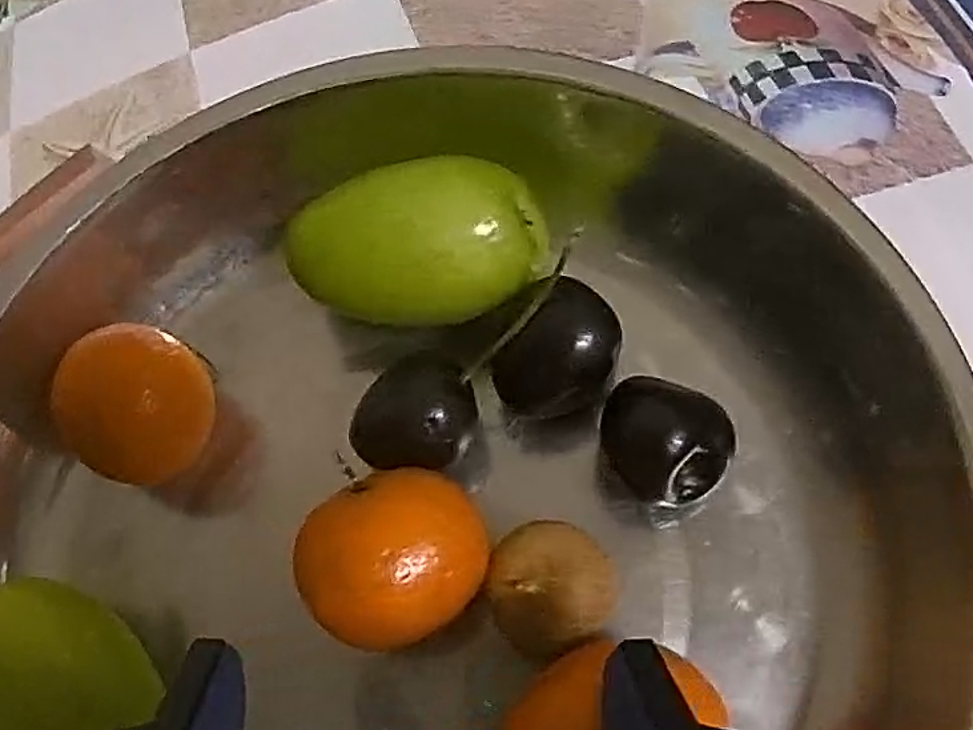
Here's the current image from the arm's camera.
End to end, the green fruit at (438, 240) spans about 2 inches.
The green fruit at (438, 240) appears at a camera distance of 6 inches.
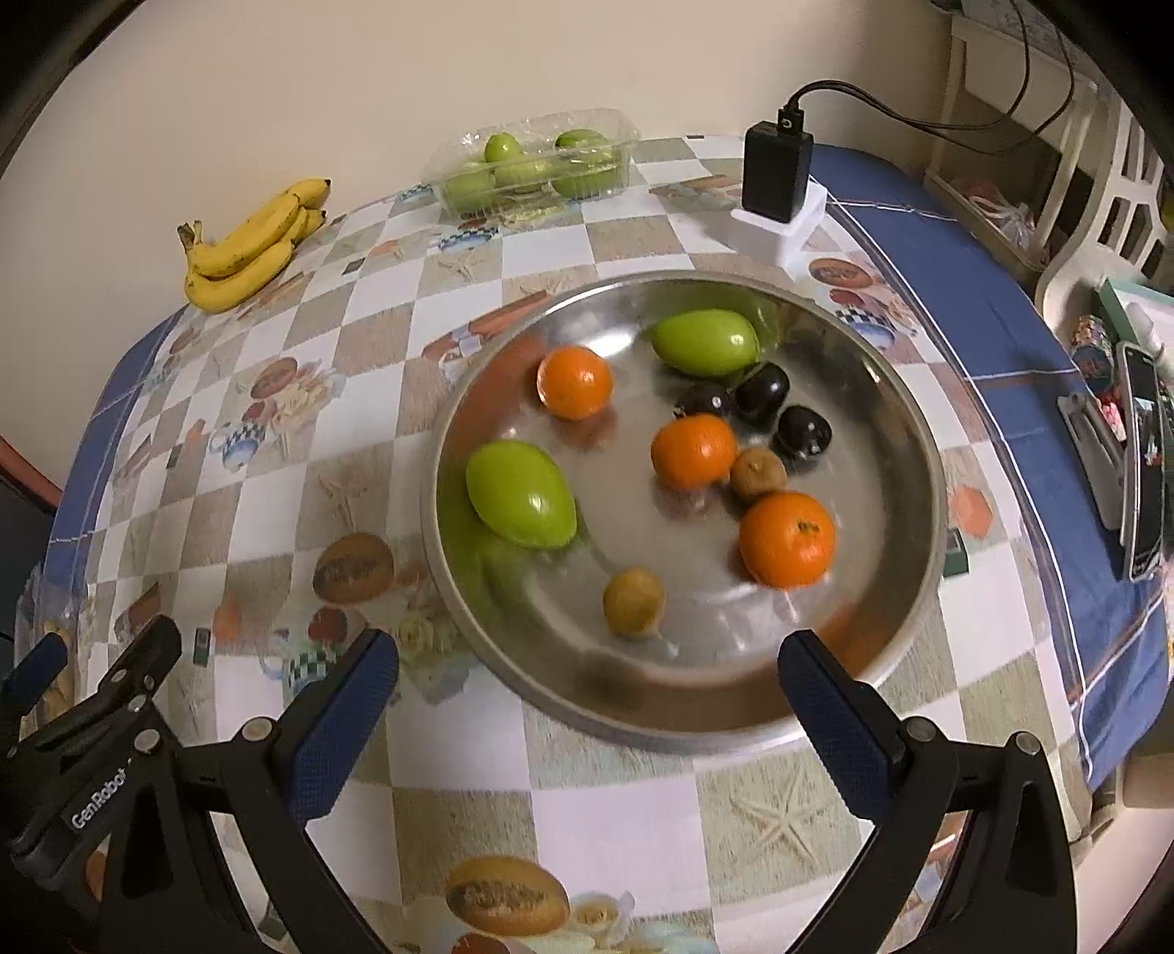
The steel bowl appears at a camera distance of 7 inches.
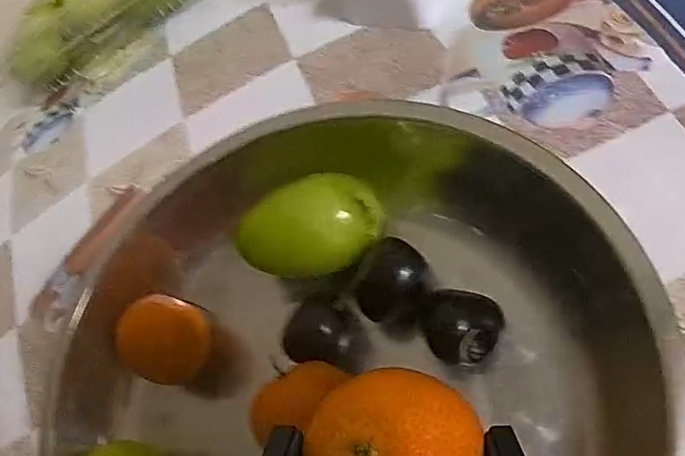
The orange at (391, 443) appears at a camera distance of 4 inches.
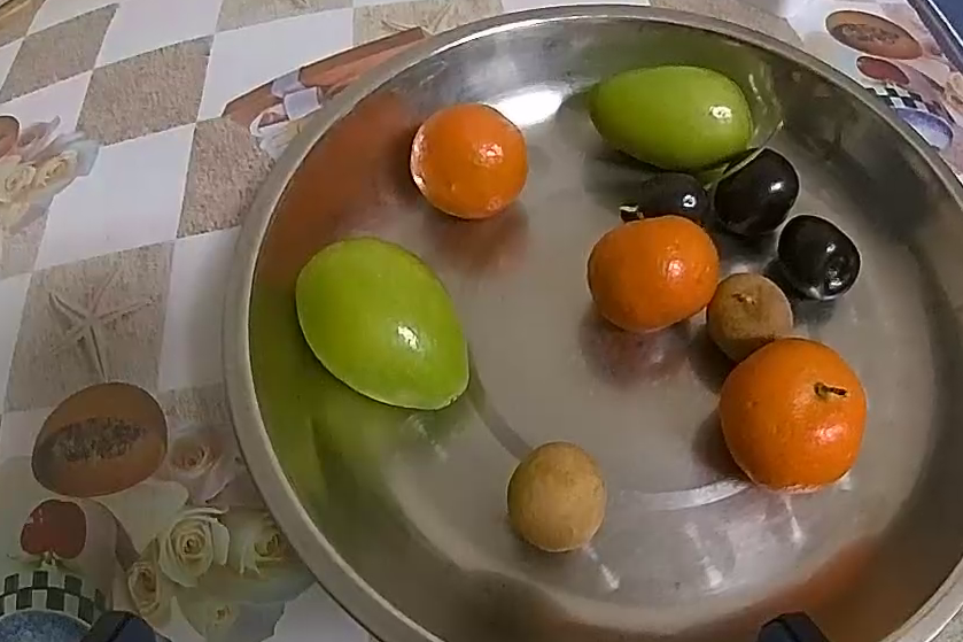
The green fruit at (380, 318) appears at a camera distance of 7 inches.
